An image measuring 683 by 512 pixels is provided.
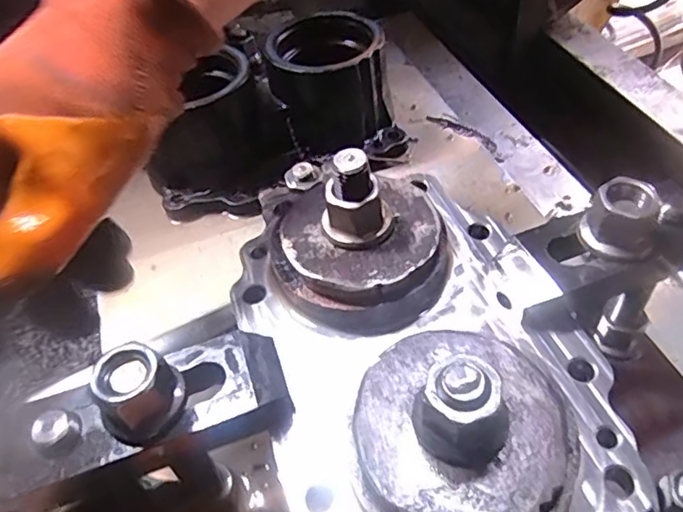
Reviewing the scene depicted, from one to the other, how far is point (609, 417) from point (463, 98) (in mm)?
420

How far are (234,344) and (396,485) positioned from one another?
8.4cm

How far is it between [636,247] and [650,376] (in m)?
0.109

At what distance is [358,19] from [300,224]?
24.0 cm

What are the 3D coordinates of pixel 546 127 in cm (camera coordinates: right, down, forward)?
(26.4, -16.5, 73.0)

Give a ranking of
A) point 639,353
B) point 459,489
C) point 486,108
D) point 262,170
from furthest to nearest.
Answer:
point 486,108
point 262,170
point 639,353
point 459,489

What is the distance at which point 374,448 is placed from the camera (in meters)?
0.193

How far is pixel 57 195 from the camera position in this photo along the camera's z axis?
0.683 ft

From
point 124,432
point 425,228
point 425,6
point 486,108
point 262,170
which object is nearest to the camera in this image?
point 124,432

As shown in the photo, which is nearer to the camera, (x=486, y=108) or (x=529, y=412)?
(x=529, y=412)

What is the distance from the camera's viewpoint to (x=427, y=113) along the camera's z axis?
48.1cm

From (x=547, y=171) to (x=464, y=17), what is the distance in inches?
20.63

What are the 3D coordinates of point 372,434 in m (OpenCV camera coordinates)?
(0.011, 0.061, 0.196)

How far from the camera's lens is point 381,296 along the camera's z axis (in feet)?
0.789

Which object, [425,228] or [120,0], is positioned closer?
[120,0]

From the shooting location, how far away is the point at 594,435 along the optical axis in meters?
0.209

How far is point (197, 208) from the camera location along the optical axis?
419 mm

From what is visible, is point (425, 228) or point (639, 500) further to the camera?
point (425, 228)

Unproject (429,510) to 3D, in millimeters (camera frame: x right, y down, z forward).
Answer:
(27, 79, 177)

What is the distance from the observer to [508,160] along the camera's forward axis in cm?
49.8

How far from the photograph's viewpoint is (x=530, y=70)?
766 millimetres

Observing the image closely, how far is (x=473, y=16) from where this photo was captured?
90.4 cm

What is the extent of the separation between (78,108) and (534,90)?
668 mm
